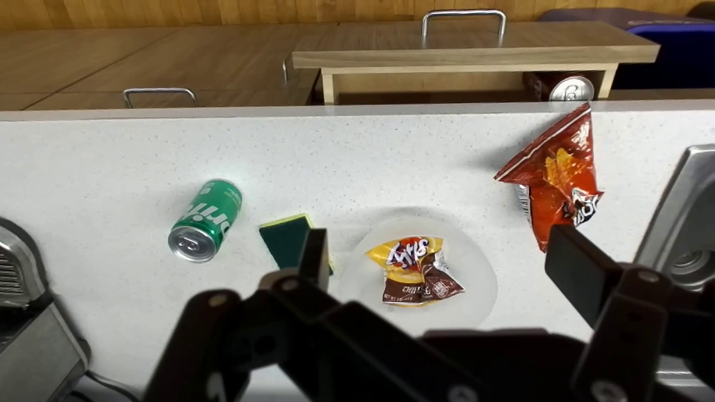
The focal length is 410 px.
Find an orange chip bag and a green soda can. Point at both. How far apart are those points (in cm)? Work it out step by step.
Orange chip bag: pixel (549, 171), depth ≈ 44.0 cm
Green soda can: pixel (197, 236), depth ≈ 45.4 cm
Difference across the image ≈ 39.3 cm
Depth difference = 45.4 - 44.0 = 1.4 cm
Total distance = √(difference across the image² + depth difference²) = √(39.3² + 1.4²) = 39.3 cm
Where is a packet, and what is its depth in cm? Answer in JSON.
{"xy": [420, 283], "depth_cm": 56.4}
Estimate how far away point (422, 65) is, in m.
0.49
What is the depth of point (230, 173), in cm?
52.9
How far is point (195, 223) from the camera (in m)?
0.45
